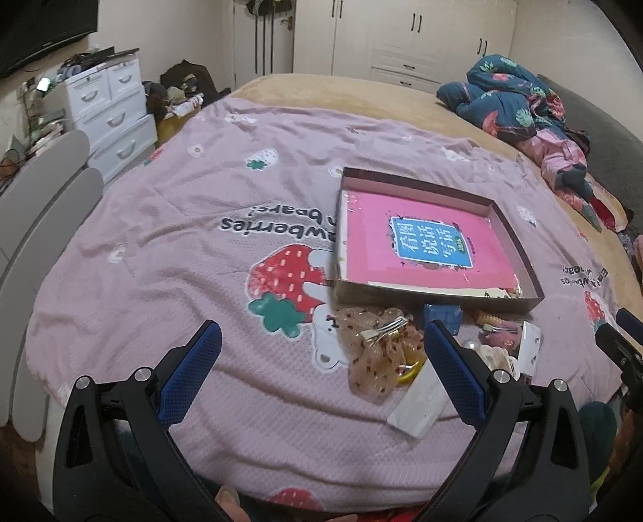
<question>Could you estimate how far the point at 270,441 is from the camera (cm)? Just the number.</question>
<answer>16.0</answer>
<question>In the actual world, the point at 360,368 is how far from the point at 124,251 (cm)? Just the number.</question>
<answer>33.3</answer>
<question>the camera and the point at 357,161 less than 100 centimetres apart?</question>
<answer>Yep.</answer>
